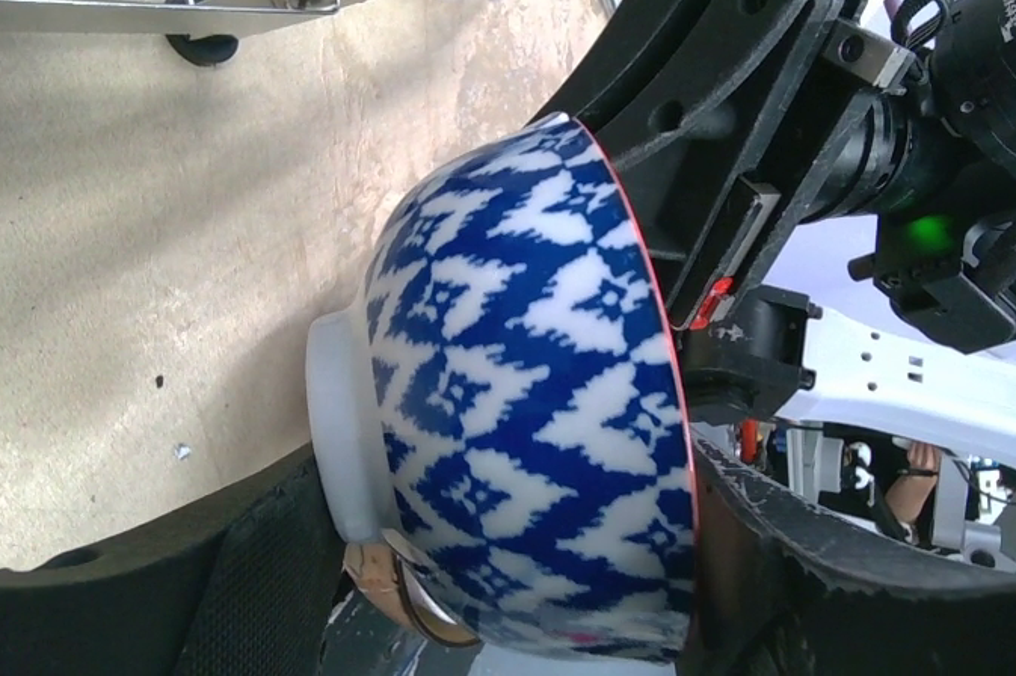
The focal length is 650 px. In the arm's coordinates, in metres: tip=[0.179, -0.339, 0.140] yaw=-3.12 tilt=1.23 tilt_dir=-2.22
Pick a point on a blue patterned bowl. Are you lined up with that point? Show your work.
Blue patterned bowl: pixel (535, 426)
Spot straight below the gripper: (170, 393)
Offset right in the image ≈ -0.047 m (measured parallel to the ground, though from here the point appears right of the landing spot)
Offset up in the image ≈ 0.010 m (measured parallel to the ground, though from here the point appears below the landing spot)
Image right, in the arm's axes = (cos(yaw), sin(yaw)) = (cos(-3.12), sin(-3.12)) = (-1.000, -0.022)
Image up, in the arm's axes = (-sin(yaw), cos(yaw)) = (0.022, -1.000)
Move = offset right · image right + offset up · image up = -0.047 · (-1.000, -0.022) + 0.010 · (0.022, -1.000) = (0.047, -0.009) m
Goal = tip + move = (0.179, -0.339) + (0.047, -0.009) = (0.226, -0.348) m
Distance to move = √(0.047² + (-0.009)²) = 0.048 m
Lined up (within 0.02 m)? 0.048 ≥ 0.02, so no
